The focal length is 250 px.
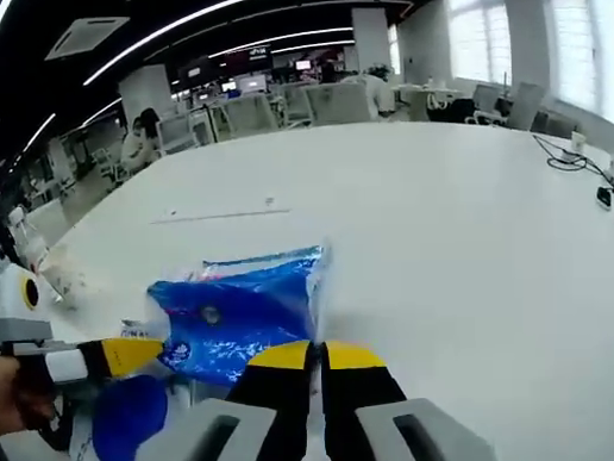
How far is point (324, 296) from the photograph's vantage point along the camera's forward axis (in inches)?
9.14

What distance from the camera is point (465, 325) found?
172mm

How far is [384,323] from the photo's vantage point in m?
0.195

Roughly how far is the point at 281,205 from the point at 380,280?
0.211 metres

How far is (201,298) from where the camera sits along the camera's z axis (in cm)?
15.4

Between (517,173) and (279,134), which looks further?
(279,134)

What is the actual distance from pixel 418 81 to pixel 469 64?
2017 mm

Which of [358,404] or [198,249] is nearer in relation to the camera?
[358,404]

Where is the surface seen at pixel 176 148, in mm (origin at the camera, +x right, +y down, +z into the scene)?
(-1562, -980, 2599)

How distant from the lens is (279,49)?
4.689 metres

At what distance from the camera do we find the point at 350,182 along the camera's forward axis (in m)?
0.426

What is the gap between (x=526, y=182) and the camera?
13.74 inches

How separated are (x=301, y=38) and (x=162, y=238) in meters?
6.078

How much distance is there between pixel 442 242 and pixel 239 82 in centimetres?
343.6

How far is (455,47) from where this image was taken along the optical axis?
104.78 inches

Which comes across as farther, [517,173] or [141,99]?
[141,99]

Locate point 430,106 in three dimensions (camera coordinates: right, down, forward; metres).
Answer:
(1.166, -1.183, 1.973)

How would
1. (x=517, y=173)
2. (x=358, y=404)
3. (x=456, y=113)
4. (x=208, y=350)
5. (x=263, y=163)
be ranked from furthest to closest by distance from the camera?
(x=456, y=113) → (x=263, y=163) → (x=517, y=173) → (x=208, y=350) → (x=358, y=404)

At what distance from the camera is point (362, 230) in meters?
0.309

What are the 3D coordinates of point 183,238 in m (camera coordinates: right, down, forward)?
(-0.191, 0.013, 0.357)

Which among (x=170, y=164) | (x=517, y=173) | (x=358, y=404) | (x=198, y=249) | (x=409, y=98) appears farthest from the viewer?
(x=409, y=98)

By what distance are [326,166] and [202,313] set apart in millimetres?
415

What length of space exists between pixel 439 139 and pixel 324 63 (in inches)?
221.49
